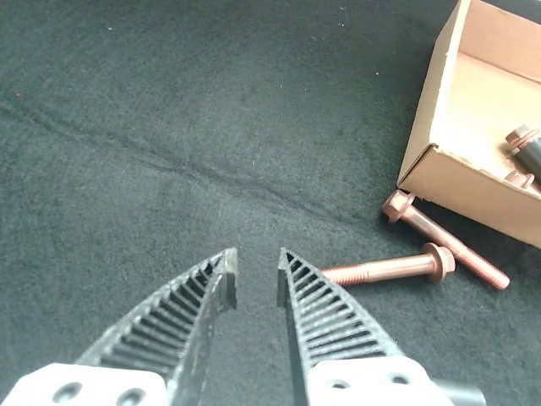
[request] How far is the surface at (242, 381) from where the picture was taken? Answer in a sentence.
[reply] From the lens, the surface at (242, 381) is about 6.1 inches away.
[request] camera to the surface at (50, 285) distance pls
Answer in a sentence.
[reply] The surface at (50, 285) has a depth from the camera of 6.3 inches.
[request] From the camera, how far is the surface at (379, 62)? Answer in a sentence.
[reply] The estimated depth of the surface at (379, 62) from the camera is 10.3 inches.
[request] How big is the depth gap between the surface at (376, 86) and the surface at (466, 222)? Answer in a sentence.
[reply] The additional distance from the camera to the surface at (376, 86), beyond the surface at (466, 222), is 1.6 inches.
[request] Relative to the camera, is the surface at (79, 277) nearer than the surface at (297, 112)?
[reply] yes
